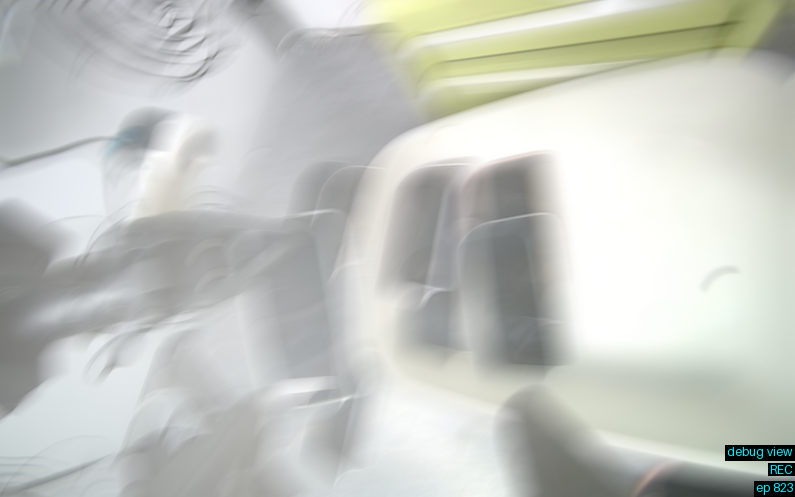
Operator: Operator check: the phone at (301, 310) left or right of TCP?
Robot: Left.
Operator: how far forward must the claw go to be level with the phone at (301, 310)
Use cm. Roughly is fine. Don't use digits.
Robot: Thirteen centimetres.
